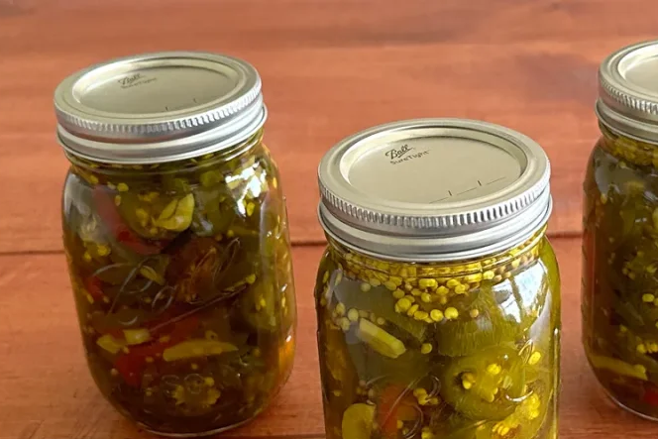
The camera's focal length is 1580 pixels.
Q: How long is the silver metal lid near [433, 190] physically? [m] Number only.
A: 0.07
